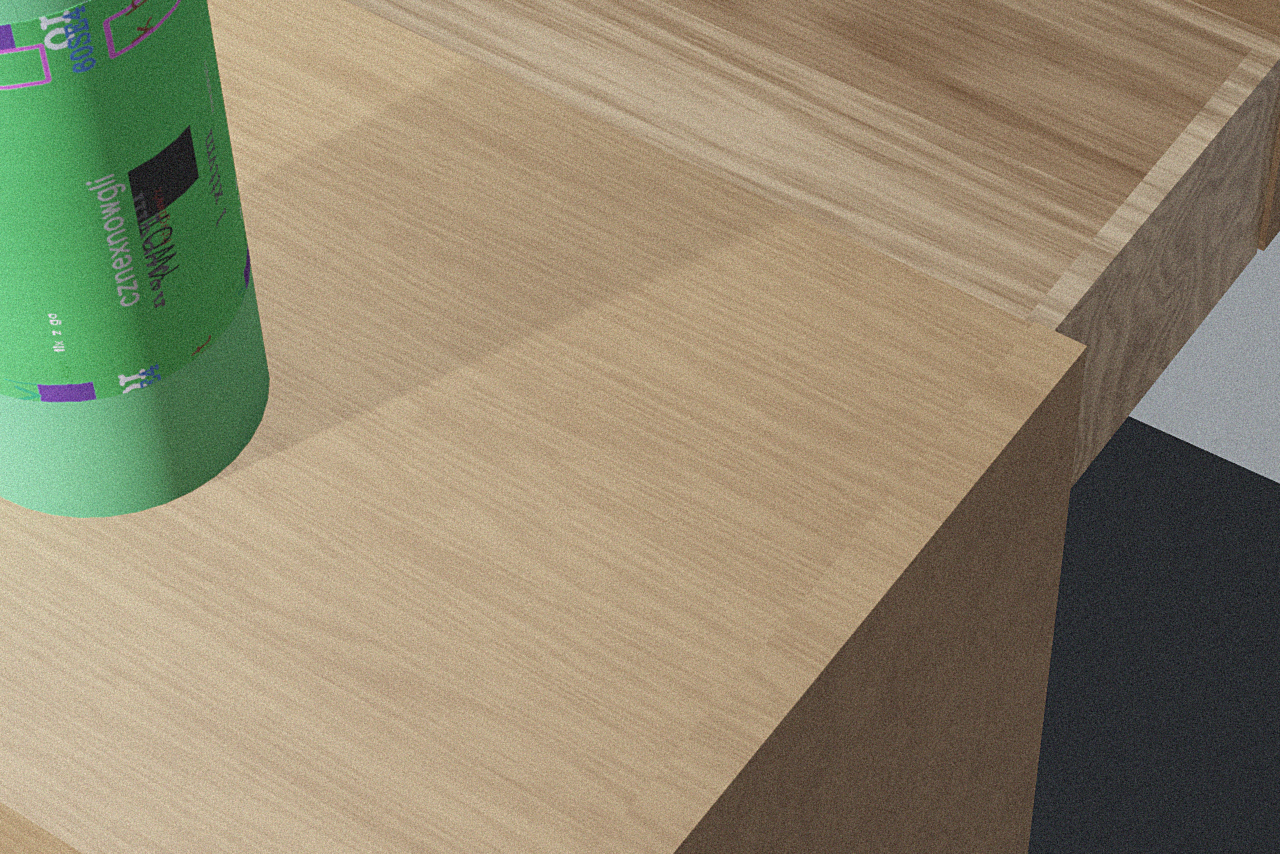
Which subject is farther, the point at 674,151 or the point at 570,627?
the point at 674,151

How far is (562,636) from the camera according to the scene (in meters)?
0.71

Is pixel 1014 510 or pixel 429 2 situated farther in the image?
pixel 429 2

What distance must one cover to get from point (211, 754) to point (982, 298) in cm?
32.5

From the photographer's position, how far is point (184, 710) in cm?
70.3

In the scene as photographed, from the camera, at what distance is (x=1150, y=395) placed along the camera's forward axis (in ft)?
8.25

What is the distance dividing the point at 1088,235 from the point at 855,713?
0.847ft

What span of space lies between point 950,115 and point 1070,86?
1.98 inches

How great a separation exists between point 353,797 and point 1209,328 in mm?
1947

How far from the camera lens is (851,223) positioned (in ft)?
3.14

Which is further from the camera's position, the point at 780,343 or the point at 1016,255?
the point at 1016,255

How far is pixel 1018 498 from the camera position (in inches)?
30.41

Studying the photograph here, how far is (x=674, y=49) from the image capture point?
100.8cm

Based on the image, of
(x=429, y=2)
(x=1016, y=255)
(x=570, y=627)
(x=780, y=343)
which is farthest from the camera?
(x=429, y=2)

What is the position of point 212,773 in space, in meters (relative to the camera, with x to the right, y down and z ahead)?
(-0.092, 0.074, 0.692)

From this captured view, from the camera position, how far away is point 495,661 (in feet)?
2.33

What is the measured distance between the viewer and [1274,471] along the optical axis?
246.1 centimetres

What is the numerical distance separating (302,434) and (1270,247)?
6.421ft

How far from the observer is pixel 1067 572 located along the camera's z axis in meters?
1.34

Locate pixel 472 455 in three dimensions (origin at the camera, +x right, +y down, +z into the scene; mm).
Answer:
(-39, 7, 749)

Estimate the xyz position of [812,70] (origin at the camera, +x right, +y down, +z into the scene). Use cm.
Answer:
(5.3, -11.0, 100.0)

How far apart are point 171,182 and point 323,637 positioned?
108 mm

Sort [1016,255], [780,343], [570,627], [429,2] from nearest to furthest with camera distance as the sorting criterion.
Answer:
[570,627] < [780,343] < [1016,255] < [429,2]
